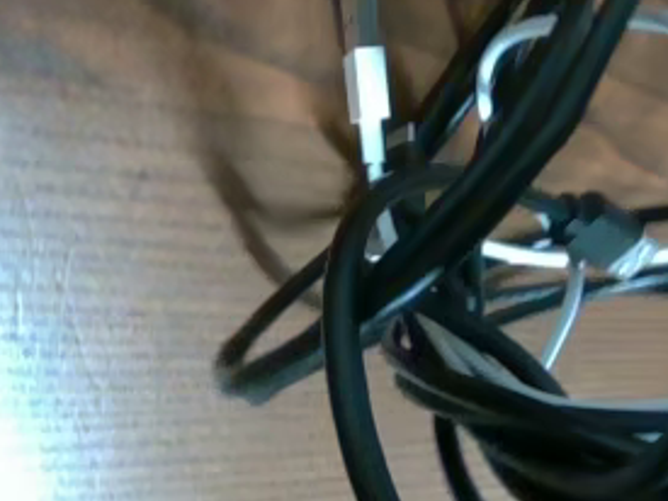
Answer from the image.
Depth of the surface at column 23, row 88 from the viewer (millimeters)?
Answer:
154 mm.
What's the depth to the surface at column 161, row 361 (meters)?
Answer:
0.19 m.
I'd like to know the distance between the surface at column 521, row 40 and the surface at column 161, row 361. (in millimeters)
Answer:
111 mm.
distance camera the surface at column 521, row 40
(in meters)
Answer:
0.18 m.
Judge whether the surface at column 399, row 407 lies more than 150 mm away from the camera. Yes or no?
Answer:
Yes.
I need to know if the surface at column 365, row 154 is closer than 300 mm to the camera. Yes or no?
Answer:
Yes.
